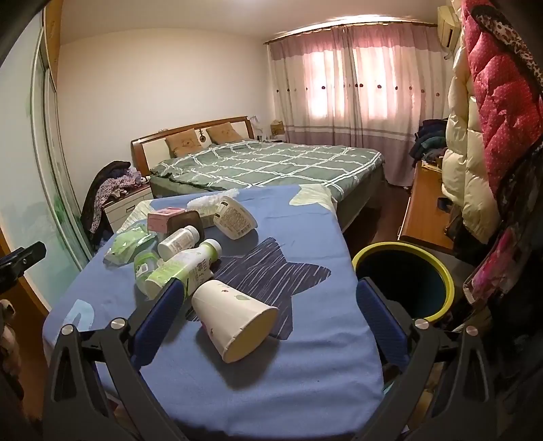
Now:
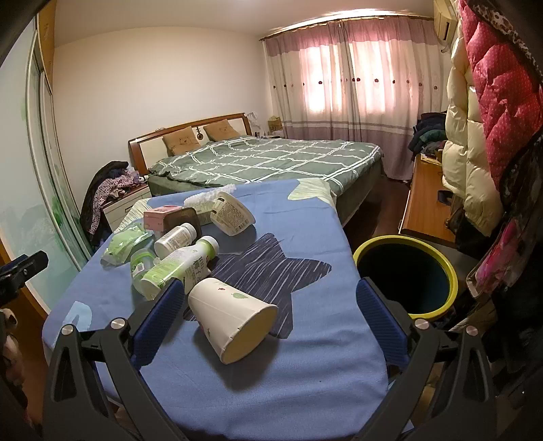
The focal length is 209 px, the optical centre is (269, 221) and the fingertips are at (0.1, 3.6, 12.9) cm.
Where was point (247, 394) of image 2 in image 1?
[247, 392]
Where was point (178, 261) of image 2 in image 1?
[182, 263]
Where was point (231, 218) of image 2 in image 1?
[234, 222]
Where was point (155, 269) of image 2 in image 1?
[159, 271]
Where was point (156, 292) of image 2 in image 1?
[157, 293]
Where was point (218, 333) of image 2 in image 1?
[221, 333]
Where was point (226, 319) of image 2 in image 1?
[229, 320]
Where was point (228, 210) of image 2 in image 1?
[231, 214]
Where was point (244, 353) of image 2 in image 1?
[246, 353]
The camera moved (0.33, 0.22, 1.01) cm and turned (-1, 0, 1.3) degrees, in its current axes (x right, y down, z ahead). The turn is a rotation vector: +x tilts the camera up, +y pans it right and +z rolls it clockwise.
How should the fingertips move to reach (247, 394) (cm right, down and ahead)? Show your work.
Match in image 1: (247, 392)
Lens distortion: too large to triangulate
Depth by eye ≈ 15.8 cm
Right of the camera ≈ -2.2 cm
Down from the camera ≈ 17.6 cm
From the fingertips = (right, down, depth) - fingertips = (-2.2, 17.6, 15.8) - (0.1, 3.6, 12.9) = (-2.3, 14.0, 2.9) cm
Between the fingers? no
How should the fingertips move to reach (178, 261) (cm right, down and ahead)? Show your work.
Match in image 1: (182, 263)
Lens distortion: small
With the camera's turn undone = (182, 263) rotated by (1, 0, -1.3) degrees = (183, 261)
Parallax in x = 183 - 178 = 5 px, too small to triangulate
Depth by eye ≈ 27.1 cm
Right of the camera ≈ -12.8 cm
Down from the camera ≈ 5.6 cm
From the fingertips = (right, down, depth) - fingertips = (-12.8, 5.6, 27.1) - (0.1, 3.6, 12.9) = (-12.9, 2.0, 14.2) cm
Between the fingers? no
